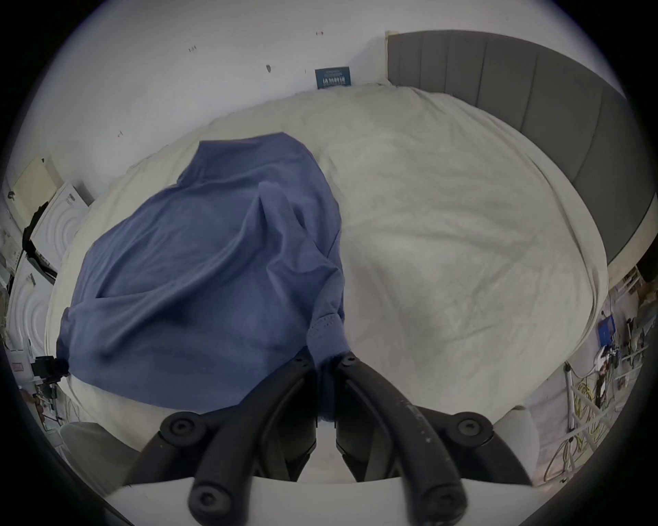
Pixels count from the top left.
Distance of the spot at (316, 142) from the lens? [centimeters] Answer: Close to 25.7 centimeters.
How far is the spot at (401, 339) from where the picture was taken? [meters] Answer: The spot at (401, 339) sits about 0.116 meters away.
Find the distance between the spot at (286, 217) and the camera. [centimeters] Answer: Looks like 16.7 centimeters.
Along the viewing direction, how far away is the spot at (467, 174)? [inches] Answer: 7.5 inches, roughly.
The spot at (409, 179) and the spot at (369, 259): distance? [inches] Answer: Estimated: 4.5 inches.
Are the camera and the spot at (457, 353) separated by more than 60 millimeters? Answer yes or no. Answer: yes
